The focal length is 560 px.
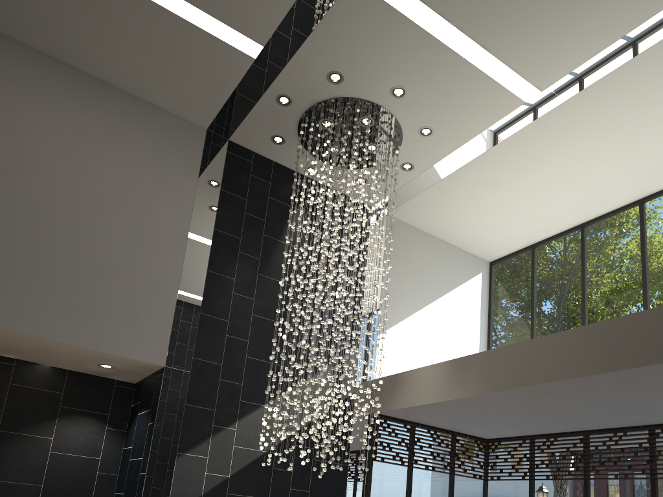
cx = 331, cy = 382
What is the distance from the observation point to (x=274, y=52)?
5.81 m

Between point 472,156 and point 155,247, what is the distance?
4.09 m

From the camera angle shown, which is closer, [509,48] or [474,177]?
[509,48]

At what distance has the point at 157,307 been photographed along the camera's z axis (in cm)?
637

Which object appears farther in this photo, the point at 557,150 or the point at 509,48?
the point at 557,150

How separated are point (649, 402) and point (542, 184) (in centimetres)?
337

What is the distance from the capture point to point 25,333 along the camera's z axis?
5.59 m

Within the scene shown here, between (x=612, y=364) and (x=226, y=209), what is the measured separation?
4.80 m

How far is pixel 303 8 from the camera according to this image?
5273mm

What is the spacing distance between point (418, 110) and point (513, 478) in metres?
5.28

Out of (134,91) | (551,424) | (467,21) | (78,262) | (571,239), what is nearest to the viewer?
(467,21)

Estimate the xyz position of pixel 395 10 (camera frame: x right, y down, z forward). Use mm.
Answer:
(600, -3463, 5196)

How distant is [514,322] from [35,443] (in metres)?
7.11

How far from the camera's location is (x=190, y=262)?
6.68 metres

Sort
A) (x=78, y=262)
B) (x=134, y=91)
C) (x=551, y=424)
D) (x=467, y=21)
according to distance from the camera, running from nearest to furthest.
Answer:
1. (x=467, y=21)
2. (x=78, y=262)
3. (x=134, y=91)
4. (x=551, y=424)

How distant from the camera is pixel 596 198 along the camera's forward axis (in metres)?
7.68

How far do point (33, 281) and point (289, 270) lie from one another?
306 cm

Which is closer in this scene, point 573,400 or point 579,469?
point 573,400

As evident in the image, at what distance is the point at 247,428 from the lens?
6.76 metres

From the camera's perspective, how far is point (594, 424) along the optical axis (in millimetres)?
7103

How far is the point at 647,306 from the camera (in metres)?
7.19

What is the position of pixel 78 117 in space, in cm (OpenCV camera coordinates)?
(-282, -295, 621)

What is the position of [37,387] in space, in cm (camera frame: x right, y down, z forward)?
(-355, 6, 673)
